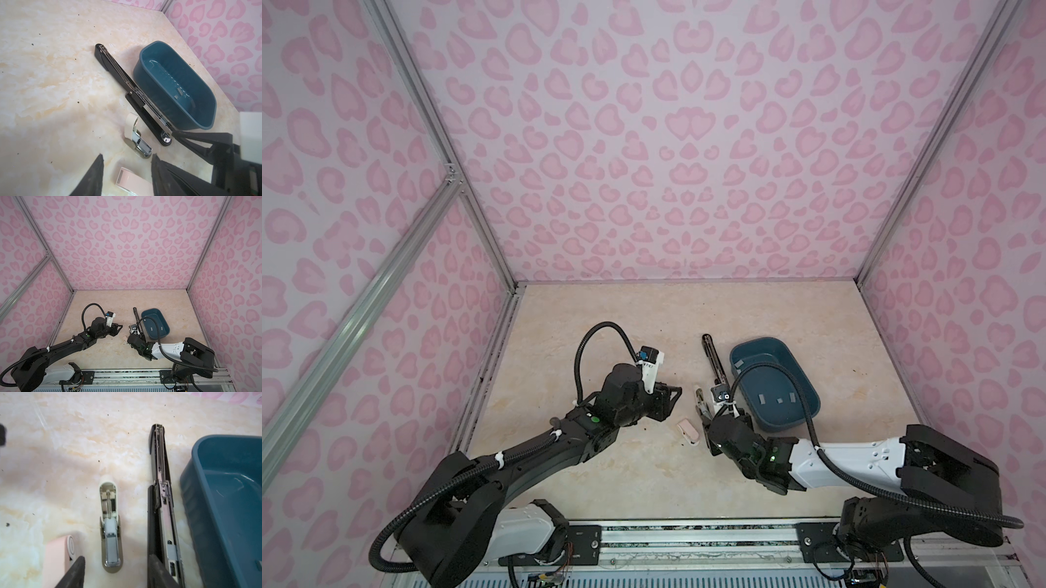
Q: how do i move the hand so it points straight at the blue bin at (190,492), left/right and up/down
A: Move the gripper 10.7 cm right and 1.7 cm up.
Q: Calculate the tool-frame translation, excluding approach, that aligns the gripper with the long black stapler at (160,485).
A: That's 6.9 cm right and 2.2 cm up.
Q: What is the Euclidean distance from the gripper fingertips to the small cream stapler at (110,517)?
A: 6.2 cm.
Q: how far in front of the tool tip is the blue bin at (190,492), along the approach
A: It's 8.7 cm.
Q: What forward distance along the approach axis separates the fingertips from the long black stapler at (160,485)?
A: I'd say 10.0 cm.
